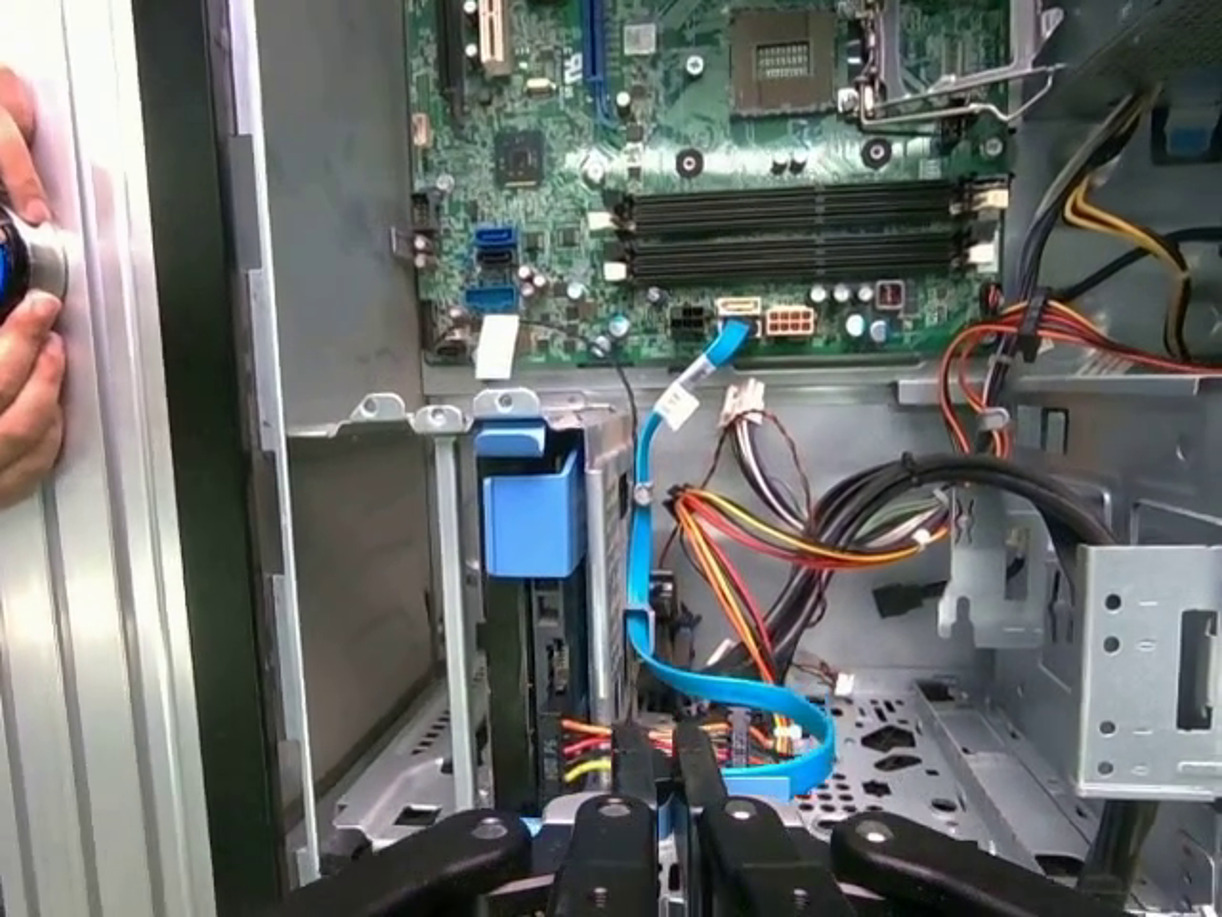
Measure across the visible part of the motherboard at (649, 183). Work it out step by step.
Actual span ≈ 24.2 cm
Edges: (415, 183), (1007, 183)
Apparent span = 1007 − 415 = 592 px
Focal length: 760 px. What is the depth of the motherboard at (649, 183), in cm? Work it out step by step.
Depth = focal length × actual span / apparent span = 760 × 24.2 / 592 = 31.1 cm
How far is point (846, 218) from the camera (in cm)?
30.2
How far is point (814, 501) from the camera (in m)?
0.334
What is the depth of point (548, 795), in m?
0.196
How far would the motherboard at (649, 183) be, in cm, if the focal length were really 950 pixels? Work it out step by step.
Depth = focal length × actual span / apparent span = 950 × 24.2 / 592 = 38.8 cm
